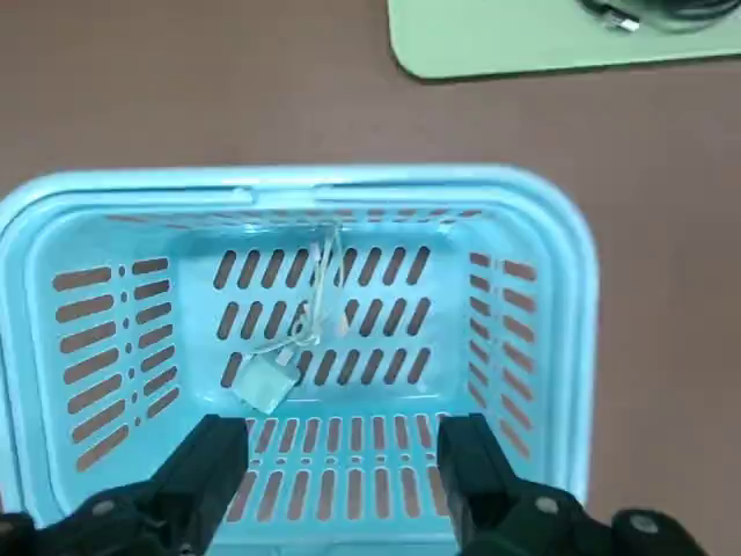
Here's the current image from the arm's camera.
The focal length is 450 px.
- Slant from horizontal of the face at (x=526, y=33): 1 degree
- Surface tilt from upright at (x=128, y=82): 90 degrees
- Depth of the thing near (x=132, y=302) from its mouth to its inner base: 17.9 centimeters
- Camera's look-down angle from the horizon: 82 degrees
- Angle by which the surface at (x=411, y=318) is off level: 1 degree
